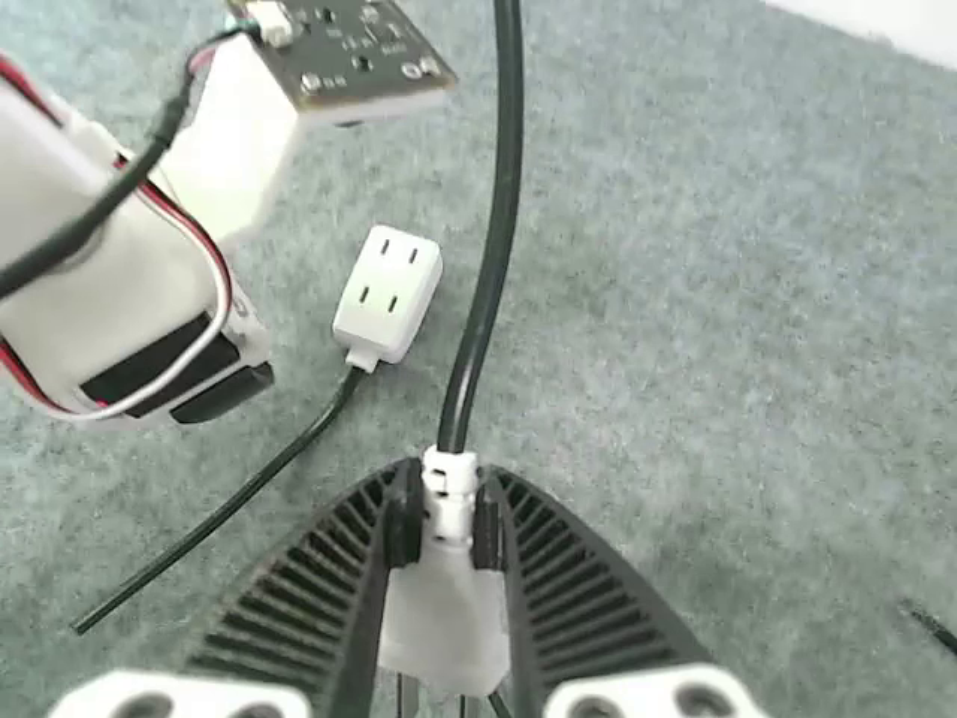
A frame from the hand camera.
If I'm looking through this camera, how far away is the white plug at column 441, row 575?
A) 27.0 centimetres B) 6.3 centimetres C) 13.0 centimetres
C

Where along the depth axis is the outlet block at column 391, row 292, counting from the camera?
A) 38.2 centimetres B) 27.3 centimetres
B

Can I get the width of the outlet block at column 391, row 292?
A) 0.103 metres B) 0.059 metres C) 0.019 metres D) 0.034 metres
D

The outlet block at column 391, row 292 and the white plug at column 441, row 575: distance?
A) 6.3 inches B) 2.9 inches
A

